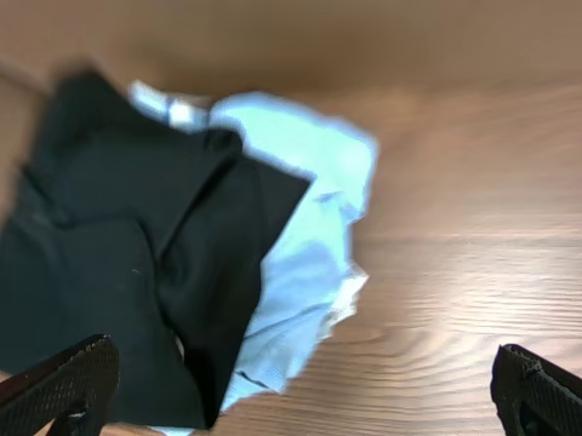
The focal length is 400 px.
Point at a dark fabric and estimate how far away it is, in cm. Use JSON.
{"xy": [146, 222], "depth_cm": 20.7}
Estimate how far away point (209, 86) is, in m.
0.442
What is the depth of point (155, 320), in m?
0.213
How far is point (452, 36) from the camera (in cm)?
33.0
